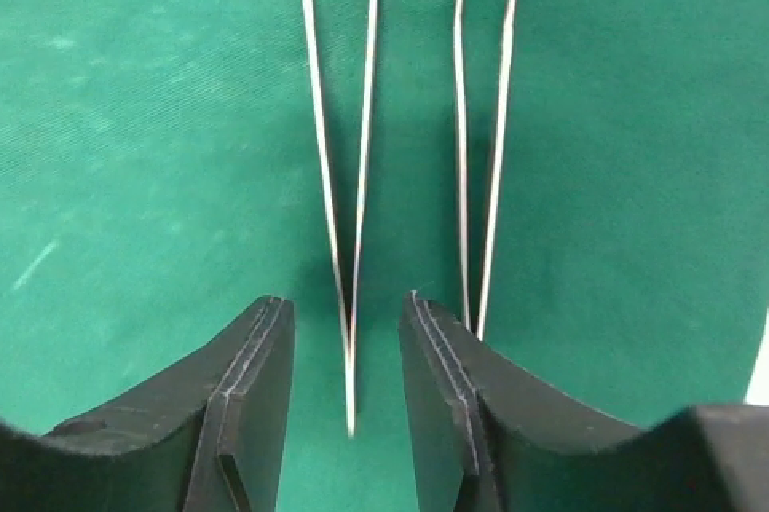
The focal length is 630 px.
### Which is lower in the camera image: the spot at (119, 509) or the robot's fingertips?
the spot at (119, 509)

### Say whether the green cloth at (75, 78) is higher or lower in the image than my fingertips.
higher

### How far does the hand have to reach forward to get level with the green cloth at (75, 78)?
0.043 metres

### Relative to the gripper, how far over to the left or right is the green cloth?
left 0.063 metres

